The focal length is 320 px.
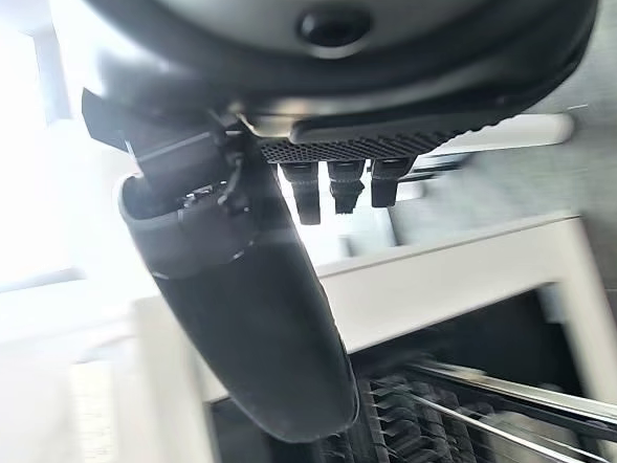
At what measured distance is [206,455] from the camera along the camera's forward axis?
0.285m

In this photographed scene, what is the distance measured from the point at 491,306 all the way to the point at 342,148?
485mm

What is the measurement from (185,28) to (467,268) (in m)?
0.495

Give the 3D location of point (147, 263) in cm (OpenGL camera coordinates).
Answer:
(-3.2, -0.6, -6.2)

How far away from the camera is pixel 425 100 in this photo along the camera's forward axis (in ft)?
0.176

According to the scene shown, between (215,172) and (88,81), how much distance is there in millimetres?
24

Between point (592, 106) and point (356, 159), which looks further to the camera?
point (592, 106)

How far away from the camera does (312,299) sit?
7.6 centimetres

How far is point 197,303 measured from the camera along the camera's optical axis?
2.60 inches

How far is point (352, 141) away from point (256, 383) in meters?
0.061

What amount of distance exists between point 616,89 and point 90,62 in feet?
2.511

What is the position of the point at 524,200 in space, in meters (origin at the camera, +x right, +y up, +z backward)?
(0.474, 0.067, -0.712)

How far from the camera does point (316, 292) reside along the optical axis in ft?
0.255

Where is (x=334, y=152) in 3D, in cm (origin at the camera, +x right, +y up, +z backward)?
(0.7, 2.0, -8.1)

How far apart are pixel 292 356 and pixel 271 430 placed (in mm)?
26

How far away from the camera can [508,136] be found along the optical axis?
537mm

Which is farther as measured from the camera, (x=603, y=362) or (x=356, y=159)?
(x=603, y=362)

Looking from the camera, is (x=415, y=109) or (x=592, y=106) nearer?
(x=415, y=109)

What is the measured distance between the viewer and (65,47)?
48 millimetres

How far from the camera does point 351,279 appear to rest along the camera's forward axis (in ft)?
1.319

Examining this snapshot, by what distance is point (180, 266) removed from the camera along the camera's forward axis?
62 millimetres

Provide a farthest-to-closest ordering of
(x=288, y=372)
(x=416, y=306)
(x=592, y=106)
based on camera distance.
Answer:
(x=592, y=106) → (x=416, y=306) → (x=288, y=372)

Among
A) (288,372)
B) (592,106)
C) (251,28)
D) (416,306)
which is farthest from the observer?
(592,106)
